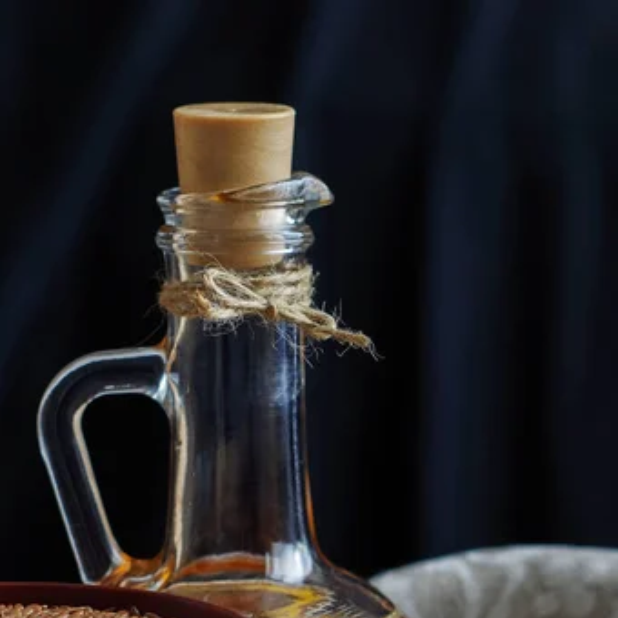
> Jaw opening for the cork stopper at (233,144)? A rough figure will do. Tell me briefly.
Probably around 26 mm.
> I need the length of the glass bottle handle at (79,460). A rough figure will do. Tell me briefly.
Approximately 54 mm.
> What's the grasp width for the bottle neck at (240,453)? A rough figure will do. Tell me briefly.
Around 29 mm, I'd say.
